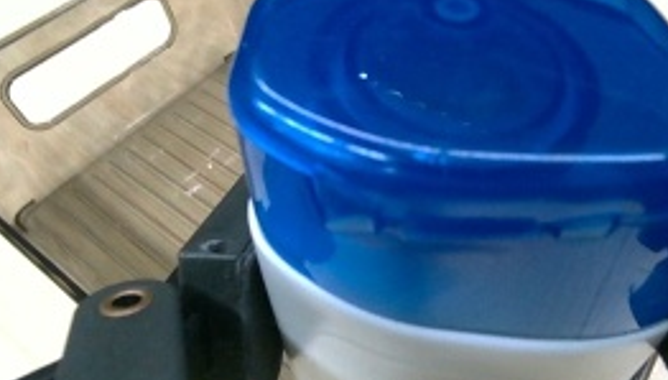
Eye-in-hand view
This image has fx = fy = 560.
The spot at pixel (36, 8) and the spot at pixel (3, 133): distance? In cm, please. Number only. 17.6
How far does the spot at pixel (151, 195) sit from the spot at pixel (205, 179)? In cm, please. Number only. 2.6
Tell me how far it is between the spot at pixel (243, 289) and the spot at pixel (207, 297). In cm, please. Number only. 0.5
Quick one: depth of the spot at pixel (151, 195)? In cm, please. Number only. 27.7
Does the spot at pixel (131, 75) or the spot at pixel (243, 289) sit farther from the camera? spot at pixel (131, 75)
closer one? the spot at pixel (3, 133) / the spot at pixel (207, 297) spot at pixel (207, 297)
